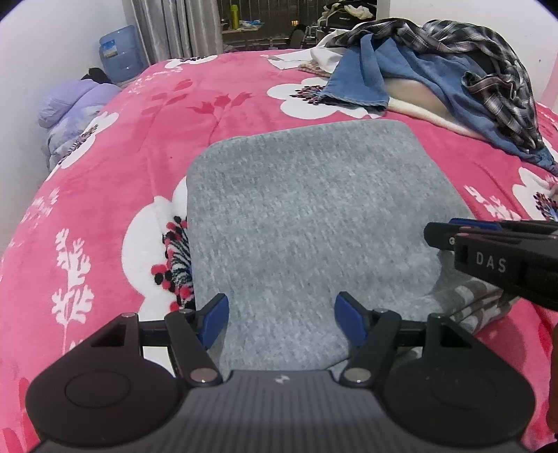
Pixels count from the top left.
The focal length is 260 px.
How far away from the viewer does the gray garment at (307, 222) sit? (Unit: m)
=> 0.182 metres
what is distance of the spot at pixel (165, 195) to the camera
(Unit: m)
=> 0.268 metres
Give the depth of the spot at pixel (266, 29) relative to the camera. (Unit: m)
=> 2.264 metres
